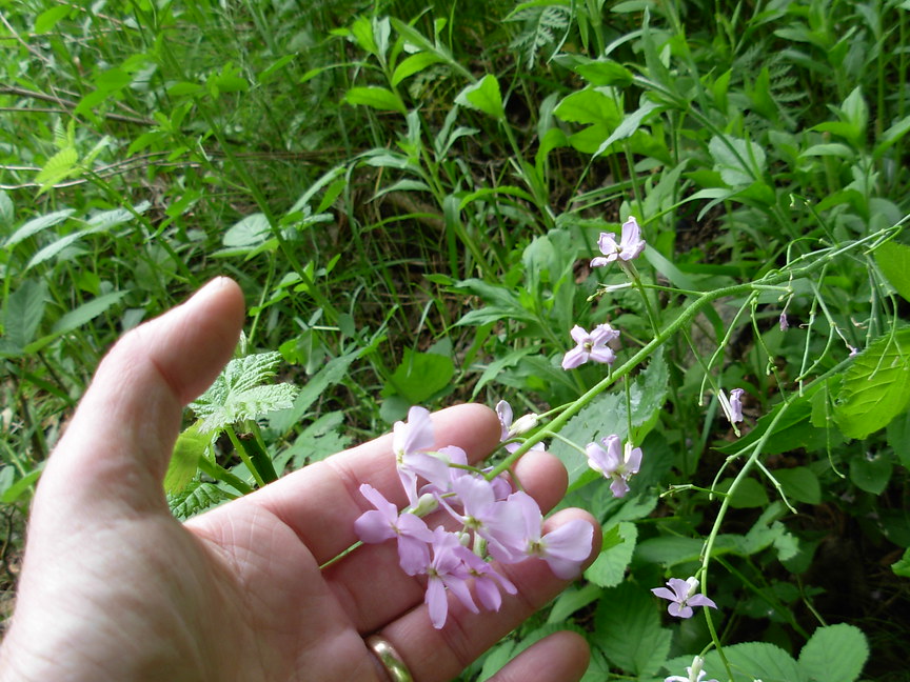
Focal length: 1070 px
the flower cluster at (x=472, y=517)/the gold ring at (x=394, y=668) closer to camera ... flower cluster
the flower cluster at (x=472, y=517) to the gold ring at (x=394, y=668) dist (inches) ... 3.2
